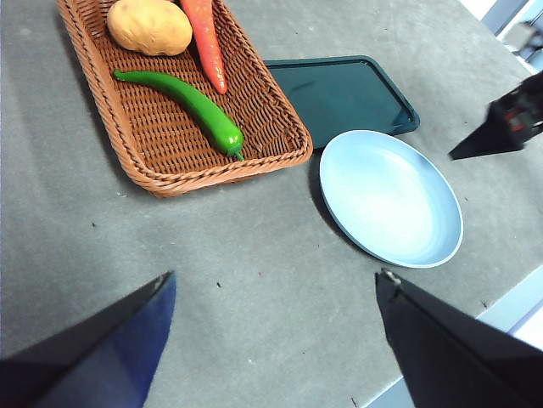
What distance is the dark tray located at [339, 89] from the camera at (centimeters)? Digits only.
58.8
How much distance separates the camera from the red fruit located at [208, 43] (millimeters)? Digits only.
464
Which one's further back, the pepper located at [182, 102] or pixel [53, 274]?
pepper located at [182, 102]
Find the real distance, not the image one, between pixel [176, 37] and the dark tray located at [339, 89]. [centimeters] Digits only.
25.5
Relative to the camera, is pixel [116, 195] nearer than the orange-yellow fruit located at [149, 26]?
Yes
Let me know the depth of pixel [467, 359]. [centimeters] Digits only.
8.1
